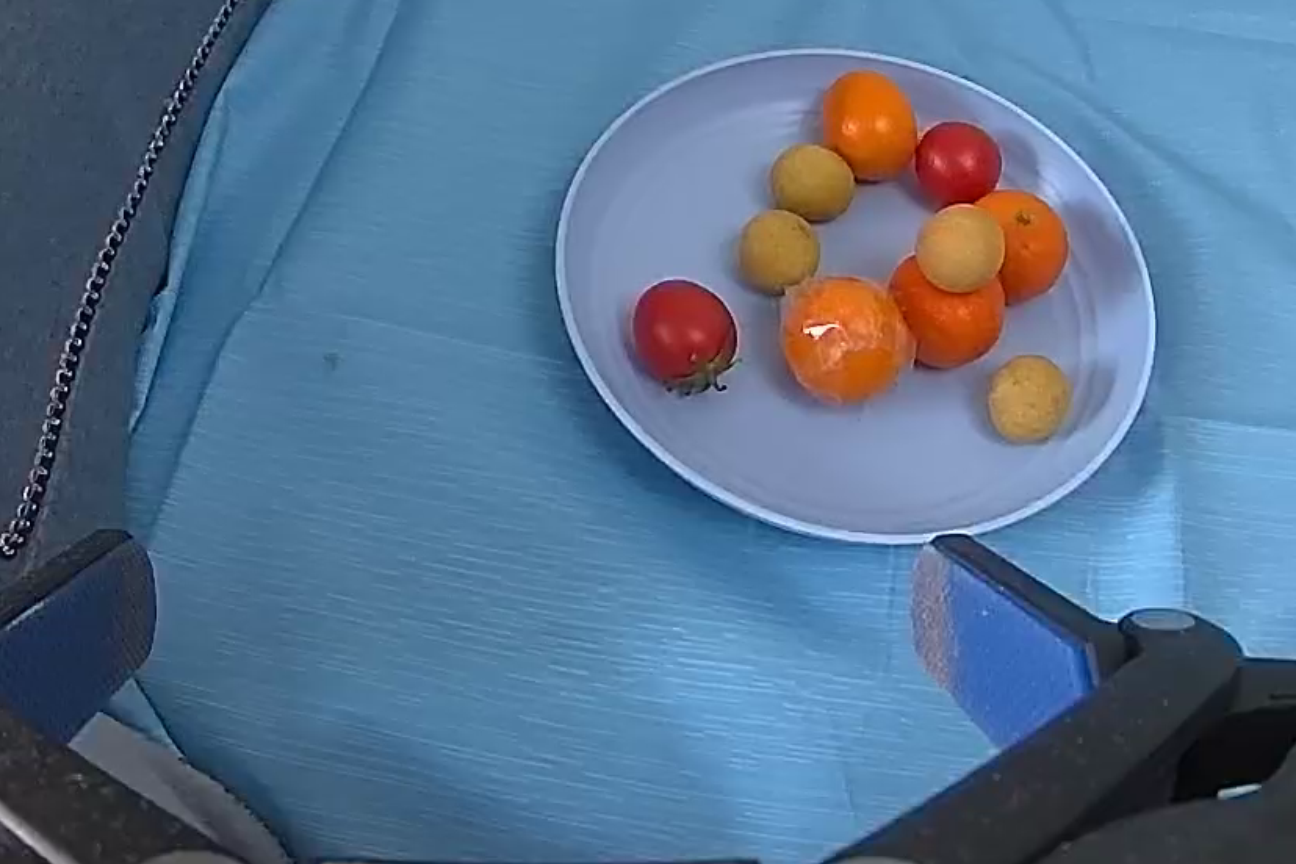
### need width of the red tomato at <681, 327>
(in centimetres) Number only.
3.1

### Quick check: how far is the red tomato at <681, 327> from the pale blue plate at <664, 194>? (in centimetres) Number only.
6.6

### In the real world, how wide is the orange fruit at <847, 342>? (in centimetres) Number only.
3.6

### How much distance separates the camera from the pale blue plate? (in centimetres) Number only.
39.5

